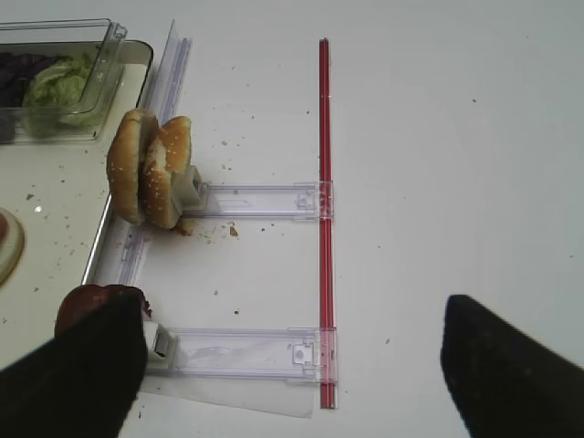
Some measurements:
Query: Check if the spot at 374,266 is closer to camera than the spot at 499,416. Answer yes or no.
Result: no
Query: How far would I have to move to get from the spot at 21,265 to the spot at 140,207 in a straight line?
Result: about 0.127 metres
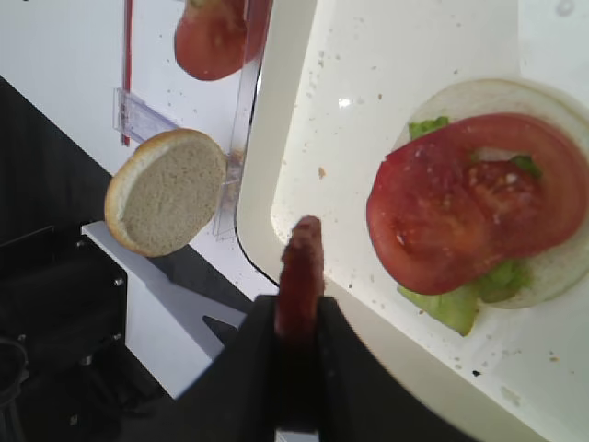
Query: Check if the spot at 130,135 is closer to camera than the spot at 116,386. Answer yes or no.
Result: yes
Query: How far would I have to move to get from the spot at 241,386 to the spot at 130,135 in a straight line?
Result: about 0.357 metres
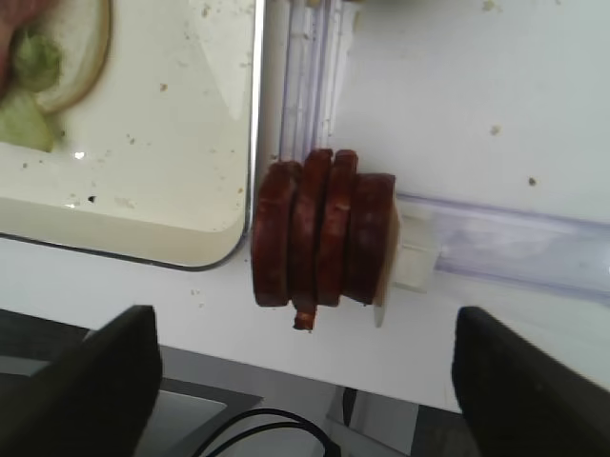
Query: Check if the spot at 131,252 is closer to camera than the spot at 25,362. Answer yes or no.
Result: yes
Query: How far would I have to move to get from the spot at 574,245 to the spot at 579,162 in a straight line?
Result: about 0.035 metres
